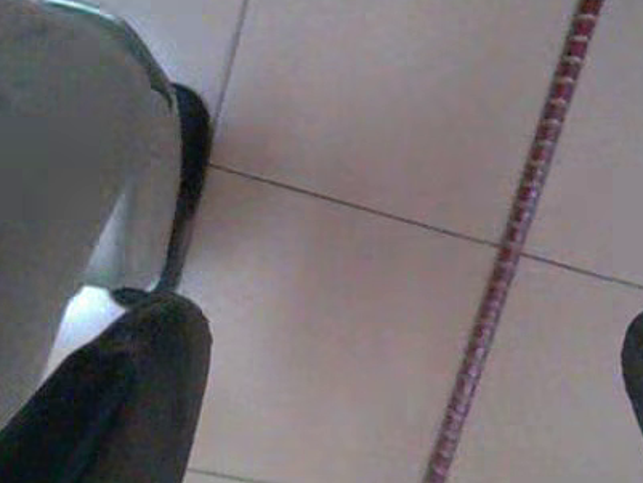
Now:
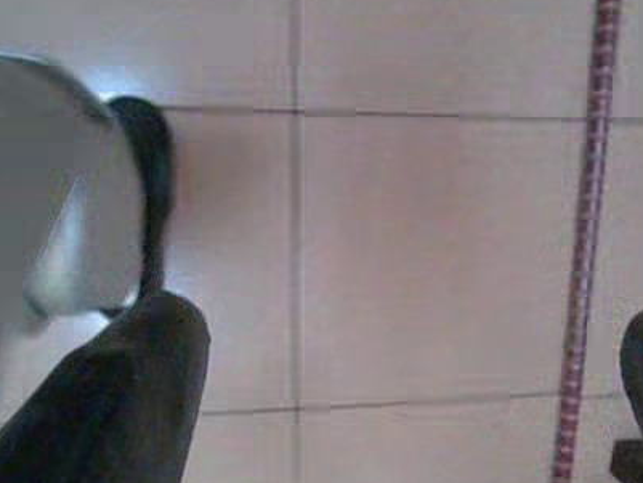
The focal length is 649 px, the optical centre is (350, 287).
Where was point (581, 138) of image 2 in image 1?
[492, 264]
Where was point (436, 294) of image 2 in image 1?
[307, 377]
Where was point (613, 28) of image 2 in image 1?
[544, 165]
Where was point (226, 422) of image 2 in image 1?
hidden
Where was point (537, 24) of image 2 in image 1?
[468, 143]
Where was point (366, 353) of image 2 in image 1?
[221, 417]
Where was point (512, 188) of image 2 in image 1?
[408, 293]
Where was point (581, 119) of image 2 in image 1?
[496, 245]
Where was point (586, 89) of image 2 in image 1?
[504, 216]
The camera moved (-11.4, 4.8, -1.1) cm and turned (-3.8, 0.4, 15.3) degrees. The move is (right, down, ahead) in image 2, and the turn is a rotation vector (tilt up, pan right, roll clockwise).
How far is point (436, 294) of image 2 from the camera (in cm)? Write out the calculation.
In image 1: (307, 377)
Lens distortion: small
Corrected for the turn = (307, 377) rotated by (3.8, -0.4, -15.3) degrees = (322, 343)
Disparity in x = 322 - 436 = -114 px
Pixels from centre = 322 - 350 = -28 px
Depth = (focal length × move right - pixels from centre × move ahead) / disparity = (649 × (-11.4) - (-28) × (-1.1)) / (-114) = (-7398.6 - 30.8) / (-114) = -7429.4 / (-114) = 65.2 cm
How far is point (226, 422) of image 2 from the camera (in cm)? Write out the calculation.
In image 1: hidden, so can't triangulate
Depth ≈ 64.0 cm
